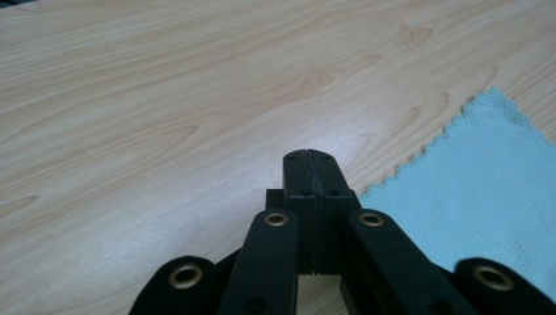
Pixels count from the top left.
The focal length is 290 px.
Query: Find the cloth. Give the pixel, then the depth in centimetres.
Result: column 487, row 184, 19.1 cm
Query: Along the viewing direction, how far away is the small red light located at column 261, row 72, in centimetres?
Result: Can't see any small red light.
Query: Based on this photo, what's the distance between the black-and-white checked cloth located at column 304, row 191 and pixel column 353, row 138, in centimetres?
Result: Not found.
